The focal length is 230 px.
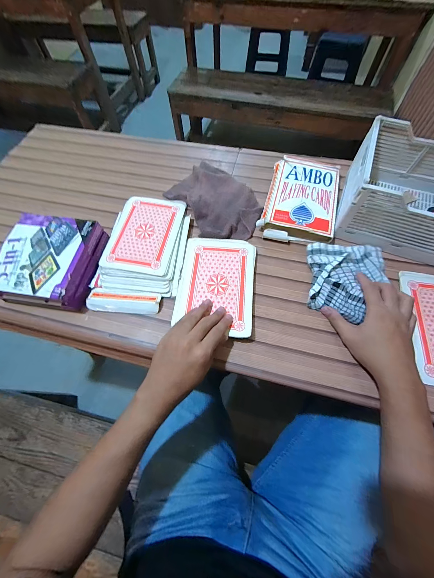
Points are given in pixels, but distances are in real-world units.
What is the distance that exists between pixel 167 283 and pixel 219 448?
345 mm

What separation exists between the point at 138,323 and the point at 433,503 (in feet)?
1.437

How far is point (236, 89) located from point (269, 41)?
113.0 cm

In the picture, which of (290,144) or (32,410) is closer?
(32,410)

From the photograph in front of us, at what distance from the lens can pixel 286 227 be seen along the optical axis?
450 millimetres

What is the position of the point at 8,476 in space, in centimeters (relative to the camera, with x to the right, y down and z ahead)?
(-49.6, 44.6, 55.6)

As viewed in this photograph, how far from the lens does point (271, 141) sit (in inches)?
51.77

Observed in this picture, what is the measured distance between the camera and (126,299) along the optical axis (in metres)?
0.407

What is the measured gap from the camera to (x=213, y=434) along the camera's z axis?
0.508 m

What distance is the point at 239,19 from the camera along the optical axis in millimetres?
1244

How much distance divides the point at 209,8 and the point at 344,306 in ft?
5.609

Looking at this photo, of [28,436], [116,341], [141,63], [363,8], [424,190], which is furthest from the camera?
[141,63]

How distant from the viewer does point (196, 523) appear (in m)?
0.386

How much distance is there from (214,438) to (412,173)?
27.81 inches

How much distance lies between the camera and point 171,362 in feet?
1.038

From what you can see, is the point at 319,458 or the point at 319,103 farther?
the point at 319,103

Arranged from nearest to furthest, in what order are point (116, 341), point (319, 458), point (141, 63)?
point (116, 341)
point (319, 458)
point (141, 63)

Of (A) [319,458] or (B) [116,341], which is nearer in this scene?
(B) [116,341]

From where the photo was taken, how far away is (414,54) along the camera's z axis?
1114 mm

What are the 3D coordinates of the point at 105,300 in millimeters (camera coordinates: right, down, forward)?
(-195, 21, 407)

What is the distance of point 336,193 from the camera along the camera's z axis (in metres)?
0.488

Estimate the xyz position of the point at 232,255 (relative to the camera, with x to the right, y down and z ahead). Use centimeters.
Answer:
(2.9, -6.2, 43.8)

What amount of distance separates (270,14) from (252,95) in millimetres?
358
